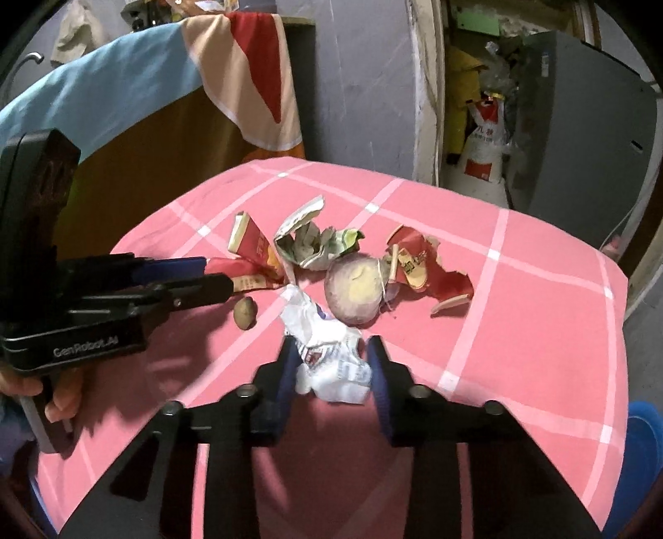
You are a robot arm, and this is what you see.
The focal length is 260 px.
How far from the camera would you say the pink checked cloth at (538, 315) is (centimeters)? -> 11.7 cm
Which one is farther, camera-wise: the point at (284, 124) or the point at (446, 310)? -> the point at (284, 124)
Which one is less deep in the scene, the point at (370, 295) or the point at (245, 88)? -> the point at (370, 295)
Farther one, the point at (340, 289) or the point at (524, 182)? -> the point at (524, 182)
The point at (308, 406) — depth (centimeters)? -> 11.0 cm
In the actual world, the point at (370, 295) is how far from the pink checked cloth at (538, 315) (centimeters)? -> 11.0 cm
